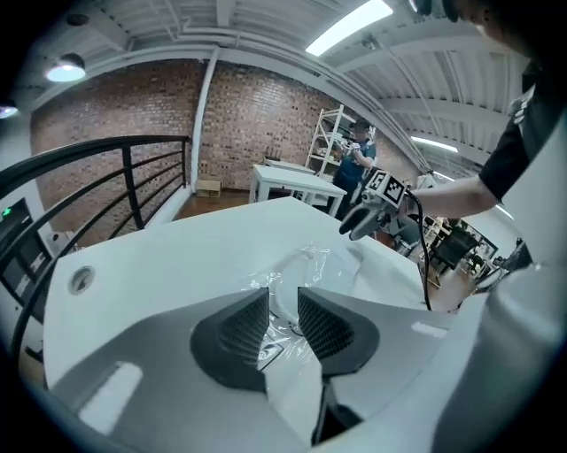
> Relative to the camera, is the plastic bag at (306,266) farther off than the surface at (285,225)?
No
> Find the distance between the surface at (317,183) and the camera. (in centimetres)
118.4
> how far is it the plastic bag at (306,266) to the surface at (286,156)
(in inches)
104.3
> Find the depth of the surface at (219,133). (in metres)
1.889
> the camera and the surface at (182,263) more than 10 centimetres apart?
Yes
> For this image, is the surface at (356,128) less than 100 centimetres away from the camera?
No
